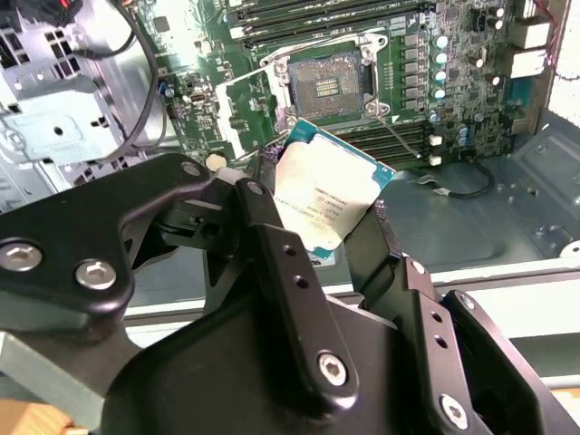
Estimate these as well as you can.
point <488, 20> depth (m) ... 0.267
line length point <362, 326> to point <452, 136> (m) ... 0.289
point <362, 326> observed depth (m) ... 0.088
